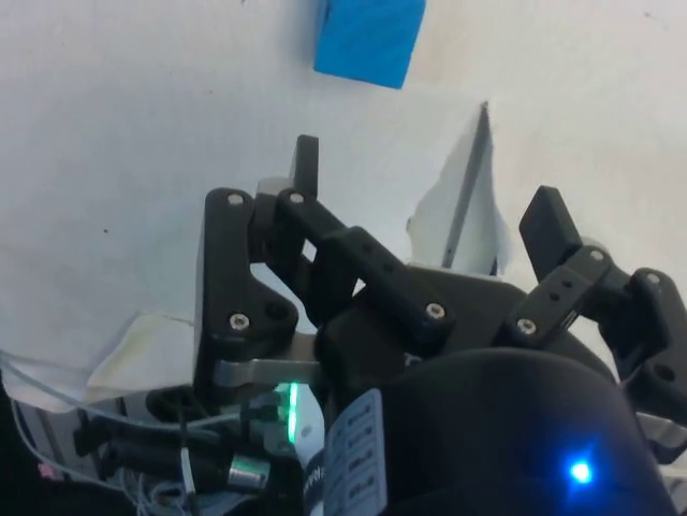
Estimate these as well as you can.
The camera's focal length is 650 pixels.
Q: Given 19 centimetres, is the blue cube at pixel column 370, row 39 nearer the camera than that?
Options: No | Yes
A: No
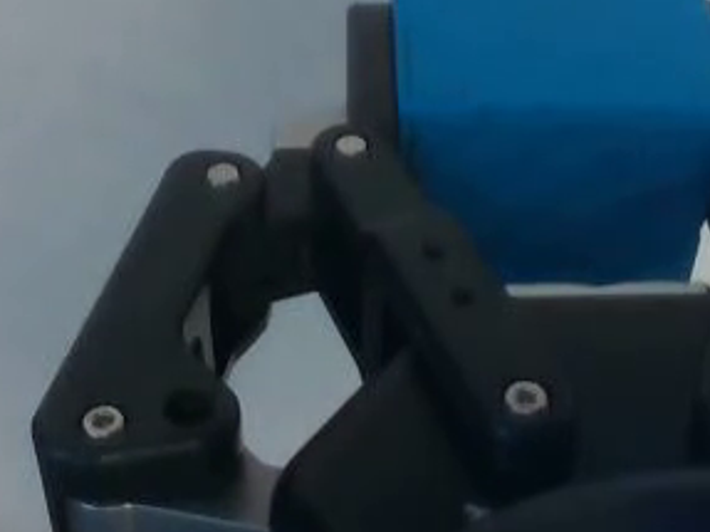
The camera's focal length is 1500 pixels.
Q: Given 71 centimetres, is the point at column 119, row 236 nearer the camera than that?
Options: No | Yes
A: Yes
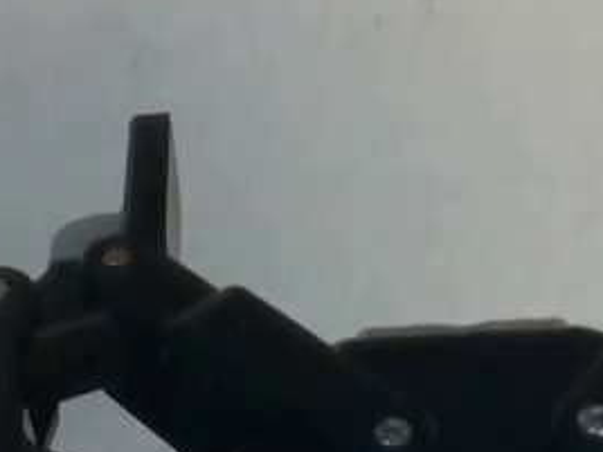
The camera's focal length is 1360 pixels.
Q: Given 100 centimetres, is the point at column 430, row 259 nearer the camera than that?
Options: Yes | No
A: Yes
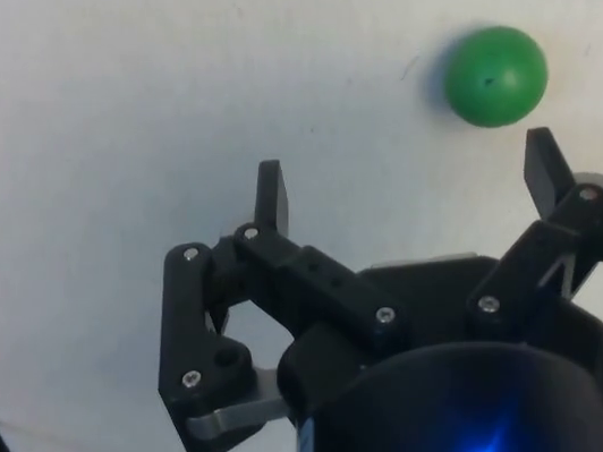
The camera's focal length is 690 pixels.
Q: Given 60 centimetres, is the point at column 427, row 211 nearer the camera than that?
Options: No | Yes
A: Yes
